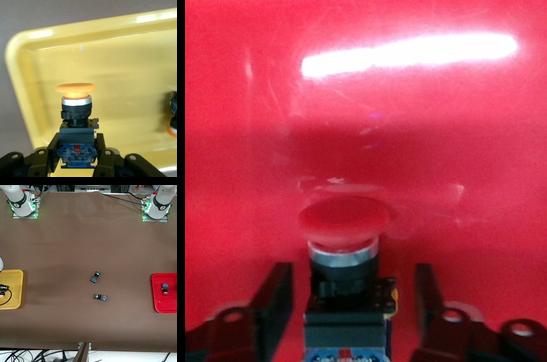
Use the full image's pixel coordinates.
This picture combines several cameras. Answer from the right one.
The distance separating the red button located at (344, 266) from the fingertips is 0.9 inches.
